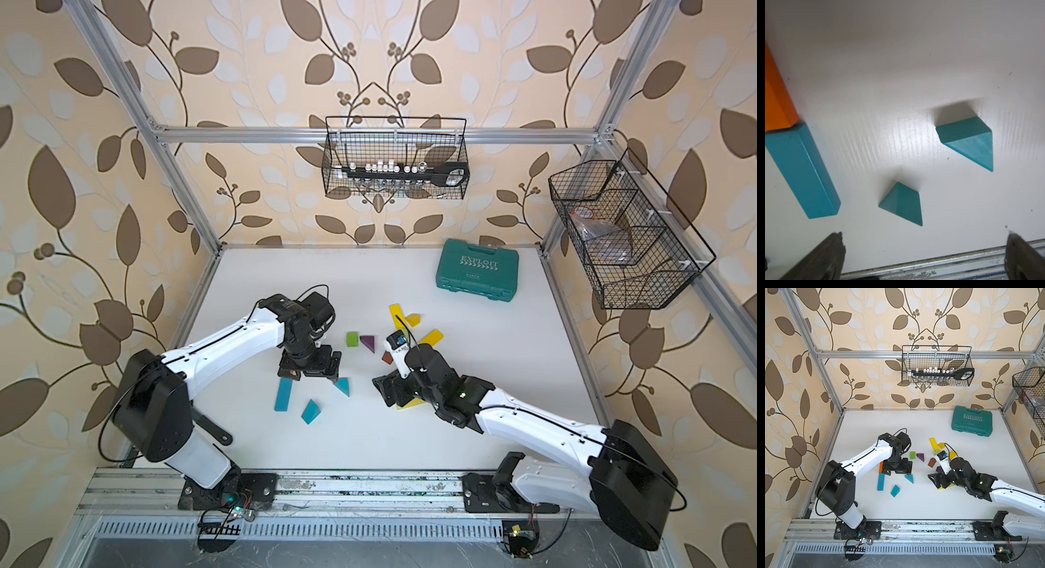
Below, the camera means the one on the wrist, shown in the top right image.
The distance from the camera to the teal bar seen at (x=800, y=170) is 14.8 cm.
